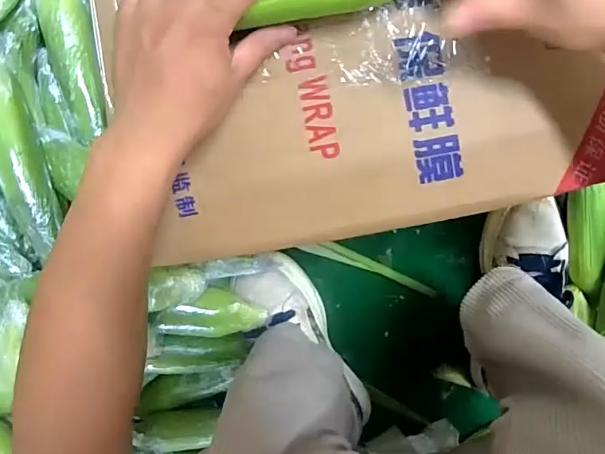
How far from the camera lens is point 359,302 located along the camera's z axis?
0.61 m

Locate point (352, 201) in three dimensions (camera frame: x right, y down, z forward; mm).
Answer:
(38, -19, 370)

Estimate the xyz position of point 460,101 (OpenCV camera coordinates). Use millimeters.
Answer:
(115, -92, 338)

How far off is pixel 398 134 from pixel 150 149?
17.7 centimetres

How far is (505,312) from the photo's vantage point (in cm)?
35.2

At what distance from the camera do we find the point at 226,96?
30.4cm

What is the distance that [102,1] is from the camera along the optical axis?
1.121ft

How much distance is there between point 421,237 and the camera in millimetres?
589

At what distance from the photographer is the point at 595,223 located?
0.48 m

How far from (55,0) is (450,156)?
1.449 feet

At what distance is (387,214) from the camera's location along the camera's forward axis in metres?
0.37

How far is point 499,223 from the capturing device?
52.4cm

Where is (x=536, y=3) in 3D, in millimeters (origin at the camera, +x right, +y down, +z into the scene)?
(133, -127, 236)

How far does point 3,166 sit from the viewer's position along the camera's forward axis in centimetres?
39.3
